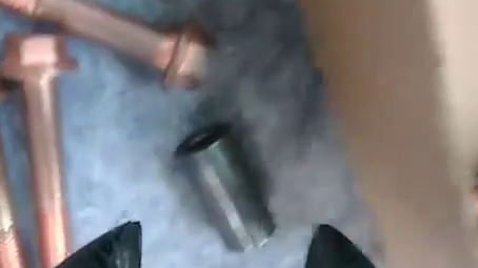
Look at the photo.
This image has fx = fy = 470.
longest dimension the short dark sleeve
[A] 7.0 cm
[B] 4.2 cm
B

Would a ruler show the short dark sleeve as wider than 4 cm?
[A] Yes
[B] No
B

